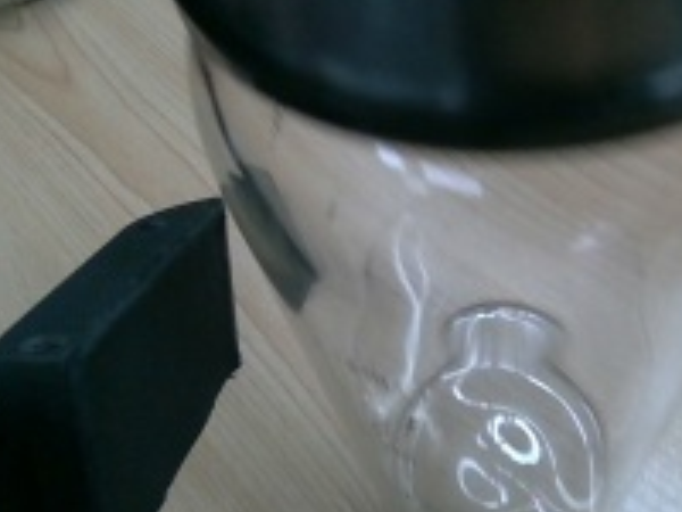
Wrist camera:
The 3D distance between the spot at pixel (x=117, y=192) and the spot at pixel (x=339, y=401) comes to 4.0 in.
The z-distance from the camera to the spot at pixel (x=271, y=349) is 8.1 in.
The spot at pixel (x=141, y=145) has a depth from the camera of 10.0 in.
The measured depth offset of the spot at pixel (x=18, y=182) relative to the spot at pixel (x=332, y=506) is 2.9 in.
